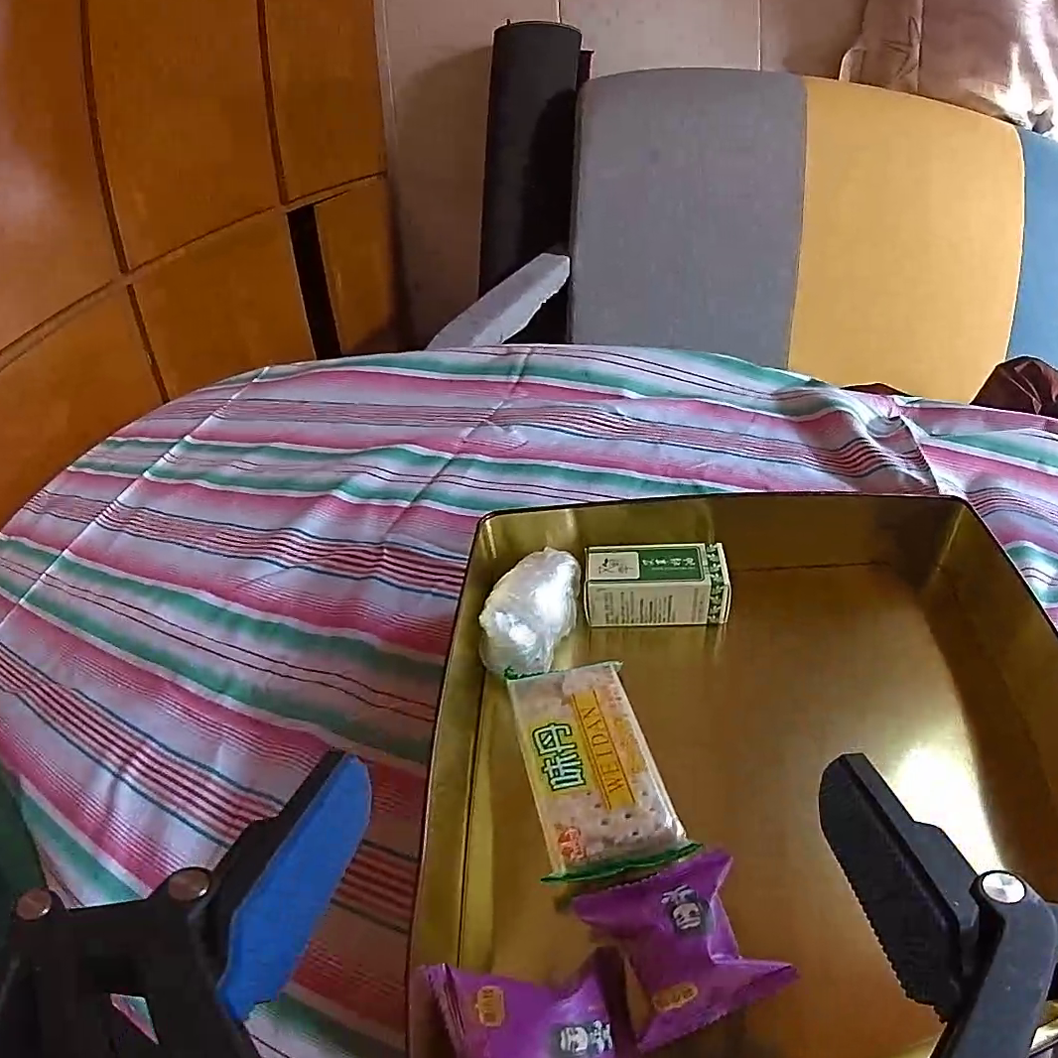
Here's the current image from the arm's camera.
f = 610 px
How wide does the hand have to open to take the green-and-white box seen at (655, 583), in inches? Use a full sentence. Edge to edge, the green-and-white box seen at (655, 583) spans 1.6 inches.
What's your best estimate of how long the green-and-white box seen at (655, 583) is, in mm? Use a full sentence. Measured along its longest side, the green-and-white box seen at (655, 583) is about 71 millimetres.
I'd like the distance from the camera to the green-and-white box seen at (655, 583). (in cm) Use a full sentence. Looking through the camera, the green-and-white box seen at (655, 583) is about 29.4 centimetres away.
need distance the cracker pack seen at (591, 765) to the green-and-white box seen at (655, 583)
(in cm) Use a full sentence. From the cracker pack seen at (591, 765) to the green-and-white box seen at (655, 583) it is 10.0 centimetres.
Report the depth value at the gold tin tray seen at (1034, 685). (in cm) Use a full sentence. The depth of the gold tin tray seen at (1034, 685) is 24.1 centimetres.
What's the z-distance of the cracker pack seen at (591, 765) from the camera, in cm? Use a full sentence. In this image, the depth of the cracker pack seen at (591, 765) is roughly 23.2 centimetres.
